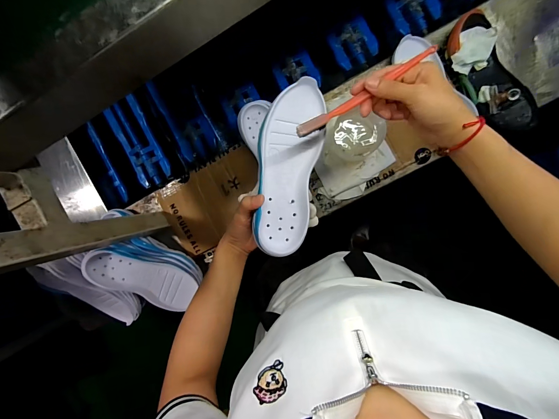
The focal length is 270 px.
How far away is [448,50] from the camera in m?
0.552

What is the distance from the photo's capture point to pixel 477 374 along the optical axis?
0.621 feet

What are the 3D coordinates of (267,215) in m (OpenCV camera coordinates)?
(-0.017, 0.008, 0.391)

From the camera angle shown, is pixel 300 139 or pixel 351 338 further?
pixel 300 139

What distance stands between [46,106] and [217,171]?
1.187 feet

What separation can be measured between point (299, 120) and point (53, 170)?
0.659 metres

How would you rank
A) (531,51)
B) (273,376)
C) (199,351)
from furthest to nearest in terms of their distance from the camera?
(531,51) → (199,351) → (273,376)

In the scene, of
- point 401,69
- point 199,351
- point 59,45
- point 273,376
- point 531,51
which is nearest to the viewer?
point 273,376

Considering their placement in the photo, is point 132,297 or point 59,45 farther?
point 132,297

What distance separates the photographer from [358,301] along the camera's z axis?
0.262m

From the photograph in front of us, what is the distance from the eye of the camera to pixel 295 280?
0.490m

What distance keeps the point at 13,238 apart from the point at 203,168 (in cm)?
37.0

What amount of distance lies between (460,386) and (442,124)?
244 millimetres

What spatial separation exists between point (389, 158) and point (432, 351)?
17.51 inches

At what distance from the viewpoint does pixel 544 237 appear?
11.34 inches

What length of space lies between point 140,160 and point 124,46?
1.543 ft

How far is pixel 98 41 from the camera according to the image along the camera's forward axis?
0.256 metres

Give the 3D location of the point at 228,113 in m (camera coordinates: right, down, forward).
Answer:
(-0.121, -0.228, 0.657)

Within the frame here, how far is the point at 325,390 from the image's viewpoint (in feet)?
0.683

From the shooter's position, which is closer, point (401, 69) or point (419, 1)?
point (401, 69)

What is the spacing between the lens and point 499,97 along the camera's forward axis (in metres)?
0.538

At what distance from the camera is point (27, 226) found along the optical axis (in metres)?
0.373

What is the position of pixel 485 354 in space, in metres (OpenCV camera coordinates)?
(0.148, 0.105, 0.196)
